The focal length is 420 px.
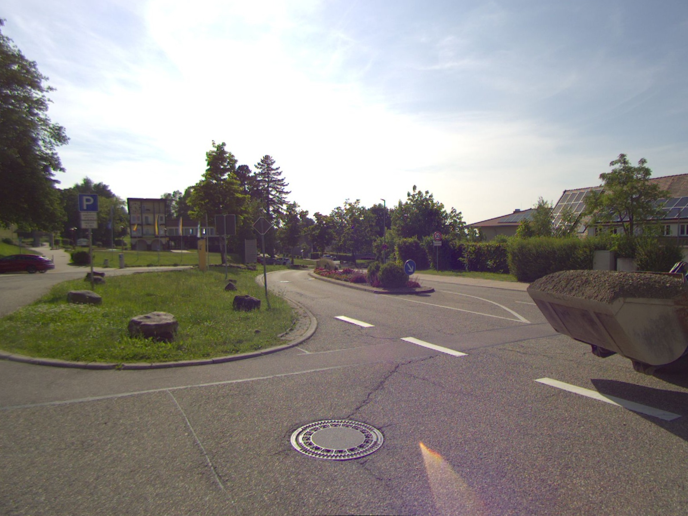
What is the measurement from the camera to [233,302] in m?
10.3

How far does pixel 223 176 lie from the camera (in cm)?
3617

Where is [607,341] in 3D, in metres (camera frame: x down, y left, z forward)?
(0.94, -3.10, 4.82)

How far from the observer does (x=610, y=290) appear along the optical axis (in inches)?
163

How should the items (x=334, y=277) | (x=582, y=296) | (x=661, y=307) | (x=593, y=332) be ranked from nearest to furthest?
(x=661, y=307), (x=582, y=296), (x=593, y=332), (x=334, y=277)

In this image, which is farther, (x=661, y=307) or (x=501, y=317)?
(x=501, y=317)

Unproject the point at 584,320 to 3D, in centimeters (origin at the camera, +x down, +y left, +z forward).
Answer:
(74, -294, 502)

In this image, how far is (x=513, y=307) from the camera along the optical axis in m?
11.5

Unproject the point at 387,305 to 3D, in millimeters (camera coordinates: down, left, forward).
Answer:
(1322, -1263, 12233)

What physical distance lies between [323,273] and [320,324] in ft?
59.3

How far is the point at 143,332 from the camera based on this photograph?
22.8ft

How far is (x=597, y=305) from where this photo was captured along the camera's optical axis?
443 cm

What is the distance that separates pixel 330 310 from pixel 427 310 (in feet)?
8.40

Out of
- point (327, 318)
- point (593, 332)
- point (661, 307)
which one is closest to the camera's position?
point (661, 307)

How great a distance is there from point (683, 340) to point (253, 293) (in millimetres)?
10654

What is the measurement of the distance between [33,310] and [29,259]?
31.1 metres

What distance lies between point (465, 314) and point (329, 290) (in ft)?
24.4

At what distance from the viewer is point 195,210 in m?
35.8

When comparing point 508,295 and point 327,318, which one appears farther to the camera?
point 508,295

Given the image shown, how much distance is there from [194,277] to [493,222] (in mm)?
60478

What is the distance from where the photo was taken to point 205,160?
3490cm

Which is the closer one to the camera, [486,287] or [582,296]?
[582,296]

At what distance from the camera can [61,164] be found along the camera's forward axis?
42029mm
